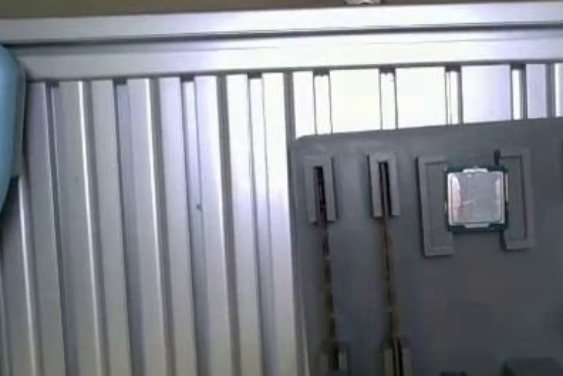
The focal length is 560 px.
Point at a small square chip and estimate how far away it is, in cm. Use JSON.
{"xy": [476, 188], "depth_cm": 31.8}
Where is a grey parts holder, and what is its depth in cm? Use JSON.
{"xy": [479, 301], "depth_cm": 33.3}
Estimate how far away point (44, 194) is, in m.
0.33
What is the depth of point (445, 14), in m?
0.33
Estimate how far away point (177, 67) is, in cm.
32.9
